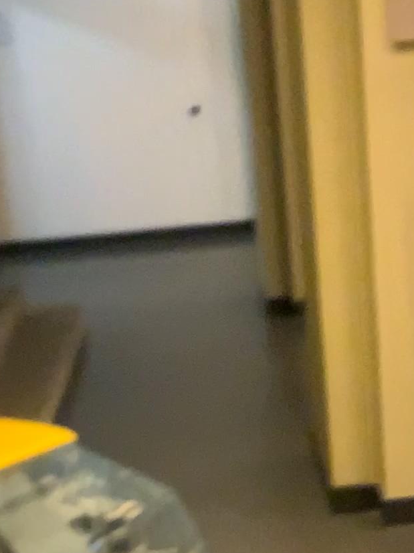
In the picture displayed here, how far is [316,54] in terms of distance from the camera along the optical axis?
125 inches

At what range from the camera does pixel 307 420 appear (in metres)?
4.10

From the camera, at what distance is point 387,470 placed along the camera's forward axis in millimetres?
3254

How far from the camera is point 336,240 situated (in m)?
3.21

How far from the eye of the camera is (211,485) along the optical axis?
3.59 m

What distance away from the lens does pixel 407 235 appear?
3057 millimetres
